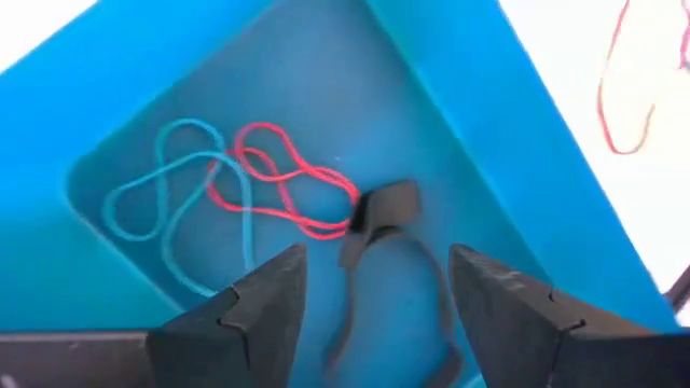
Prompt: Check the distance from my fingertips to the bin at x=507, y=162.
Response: The distance from the fingertips to the bin at x=507, y=162 is 9.6 centimetres.

